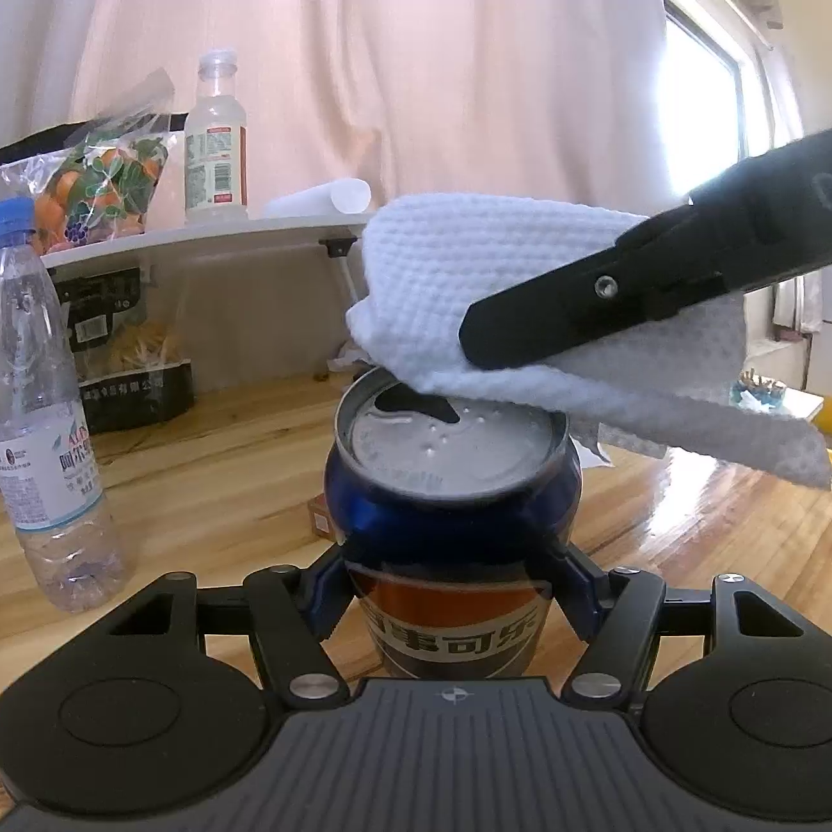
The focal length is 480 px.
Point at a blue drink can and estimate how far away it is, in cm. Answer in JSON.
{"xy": [448, 498], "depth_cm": 9.3}
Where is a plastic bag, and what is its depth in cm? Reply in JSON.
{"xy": [93, 189], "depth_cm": 27.3}
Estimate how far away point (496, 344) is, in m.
0.11
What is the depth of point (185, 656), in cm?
6.0
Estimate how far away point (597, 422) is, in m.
0.11
